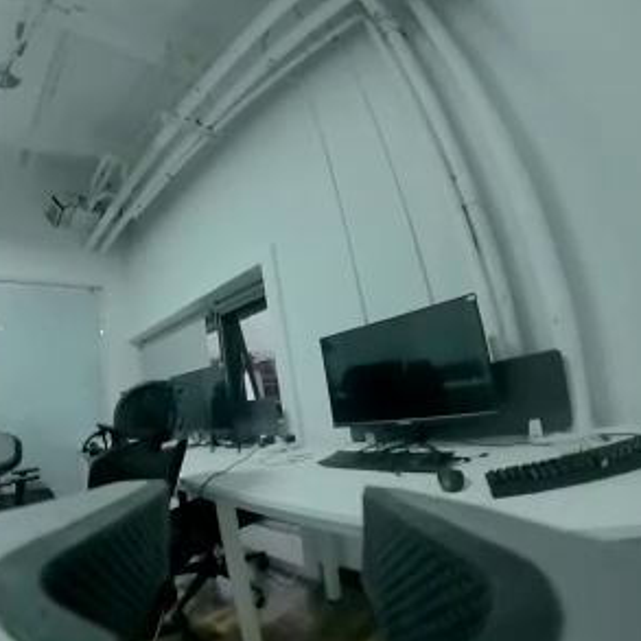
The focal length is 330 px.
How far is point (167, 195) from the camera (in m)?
2.829
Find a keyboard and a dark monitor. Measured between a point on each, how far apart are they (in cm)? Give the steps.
Keyboard: pixel (537, 471), depth ≈ 55.8 cm
Dark monitor: pixel (421, 366), depth ≈ 100.9 cm
Offset in the image plane ≈ 19.6 cm
Depth offset = 100.9 − 55.8 = 45.1 cm
Distance = √(offset in the image plane² + depth offset²) = √(19.6² + 45.1²) = 49.2 cm
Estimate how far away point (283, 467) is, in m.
1.182
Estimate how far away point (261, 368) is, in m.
2.248
